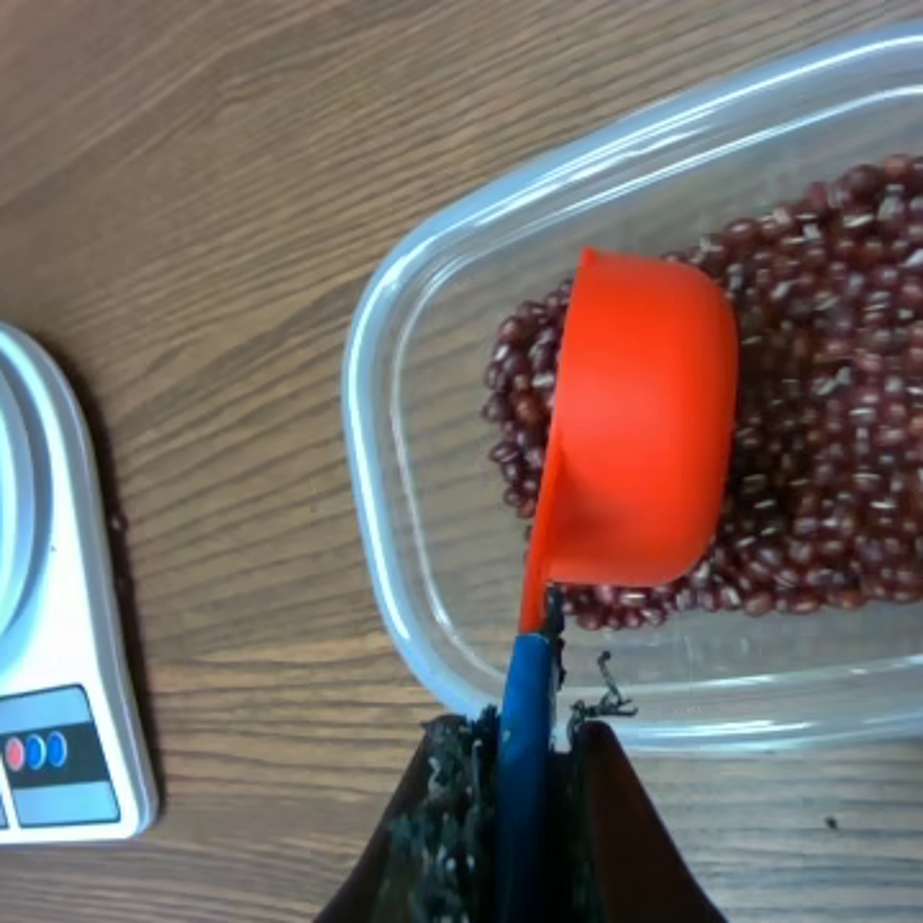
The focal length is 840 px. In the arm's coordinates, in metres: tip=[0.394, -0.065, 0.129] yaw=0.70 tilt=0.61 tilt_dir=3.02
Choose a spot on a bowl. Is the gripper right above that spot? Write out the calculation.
Bowl: at (729, 162)
Spot straight below the gripper: (760, 605)
Error right in the picture ≈ 0.002 m
Error up in the picture ≈ 0.092 m
Picture right, in the arm's axes = (cos(yaw), sin(yaw)) = (cos(0.70), sin(0.70)) = (0.765, 0.644)
Picture up, in the arm's axes = (-sin(yaw), cos(yaw)) = (-0.644, 0.765)
Move = error right × picture right + error up × picture up = 0.002 × (0.765, 0.644) + 0.092 × (-0.644, 0.765) = (-0.058, 0.072) m
Goal = tip + move = (0.394, -0.065) + (-0.058, 0.072) = (0.336, 0.007) m
Distance to move = √((-0.058)² + 0.072²) = 0.092 m
Lined up (within 0.02 m)? 0.092 ≥ 0.02, so no
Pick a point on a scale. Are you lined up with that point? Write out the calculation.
Scale: at (11, 721)
Spot straight below the gripper: (760, 605)
Error right in the picture ≈ -0.301 m
Error up in the picture ≈ -0.072 m
Picture right, in the arm's axes = (cos(yaw), sin(yaw)) = (cos(0.70), sin(0.70)) = (0.765, 0.644)
Picture up, in the arm's axes = (-sin(yaw), cos(yaw)) = (-0.644, 0.765)
Move = error right × picture right + error up × picture up = -0.301 × (0.765, 0.644) + (-0.072) × (-0.644, 0.765) = (-0.184, -0.249) m
Goal = tip + move = (0.394, -0.065) + (-0.184, -0.249) = (0.210, -0.314) m
Distance to move = √((-0.184)² + (-0.249)²) = 0.310 m
Lined up (within 0.02 m)? 0.310 ≥ 0.02, so no
